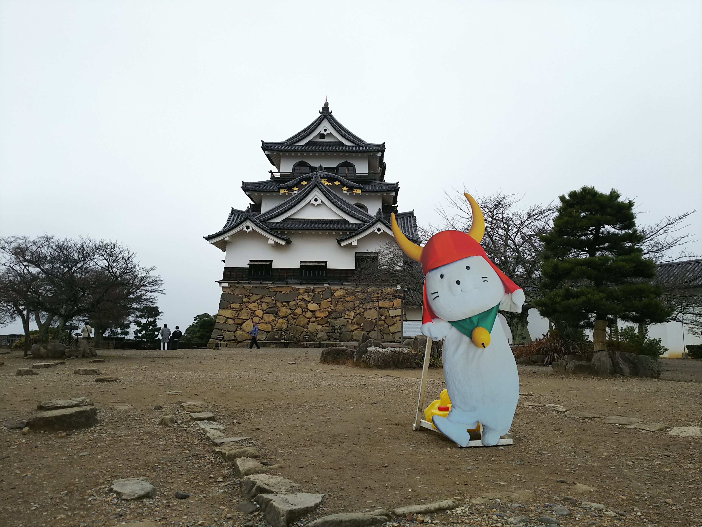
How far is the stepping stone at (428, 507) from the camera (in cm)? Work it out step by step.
Endpoints: (391, 513), (457, 503)
Actual span ≈ 29.0 cm
Span in pixels = √((457 − 391)² + (513 − 503)²) = 67 px
Focal length ≈ 550 px
Distance from the camera = focal length × actual span / span in pixels = 550 × 29.0 / 67 = 238.1 cm
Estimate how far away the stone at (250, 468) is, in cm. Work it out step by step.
Endpoints: (235, 473), (264, 465)
Actual span ≈ 15.2 cm
Span in pixels = √((264 − 235)² + (473 − 465)²) = 30 px
Distance from the camera = focal length × actual span / span in pixels = 550 × 15.2 / 30 = 278.7 cm
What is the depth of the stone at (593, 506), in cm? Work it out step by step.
Endpoints: (580, 503), (606, 508)
Actual span ≈ 10.6 cm
Span in pixels = √((606 − 580)² + (508 − 503)²) = 26 px
Distance from the camera = focal length × actual span / span in pixels = 550 × 10.6 / 26 = 224.2 cm
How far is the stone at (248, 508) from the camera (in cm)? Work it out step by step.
Endpoints: (235, 507), (258, 507)
Actual span ≈ 9.2 cm
Span in pixels = 258 − 235 = 23 px
Distance from the camera = focal length × actual span / span in pixels = 550 × 9.2 / 23 = 220.0 cm
